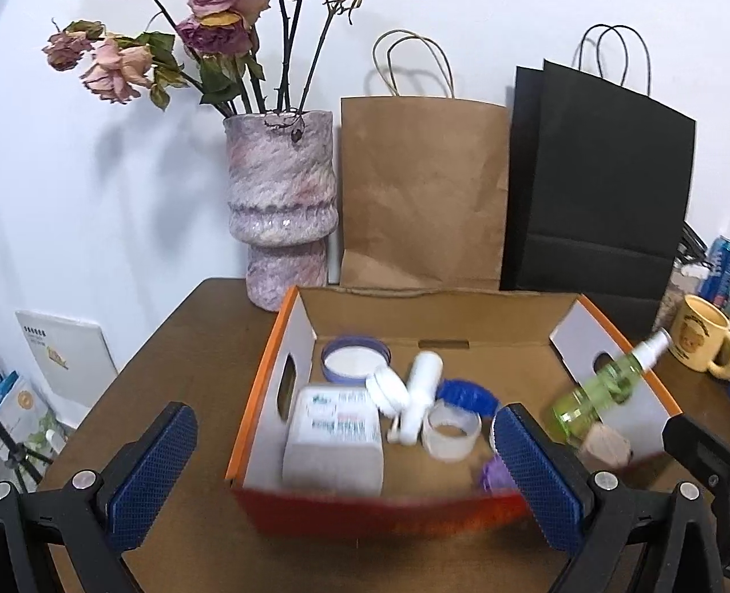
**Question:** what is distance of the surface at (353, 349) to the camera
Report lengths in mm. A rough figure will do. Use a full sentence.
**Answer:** From the lens, the surface at (353, 349) is about 359 millimetres away.

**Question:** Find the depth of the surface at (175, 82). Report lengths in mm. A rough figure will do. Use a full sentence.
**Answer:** Measured from the camera, the surface at (175, 82) is 271 millimetres away.

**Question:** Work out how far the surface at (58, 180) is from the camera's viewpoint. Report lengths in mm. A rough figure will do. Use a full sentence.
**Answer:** The camera is separated from the surface at (58, 180) by 457 millimetres.

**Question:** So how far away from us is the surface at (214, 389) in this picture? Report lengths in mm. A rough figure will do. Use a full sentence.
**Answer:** From the look of it, the surface at (214, 389) is 301 millimetres from the camera.

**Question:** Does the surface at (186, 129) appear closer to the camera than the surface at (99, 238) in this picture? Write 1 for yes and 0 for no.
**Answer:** 1

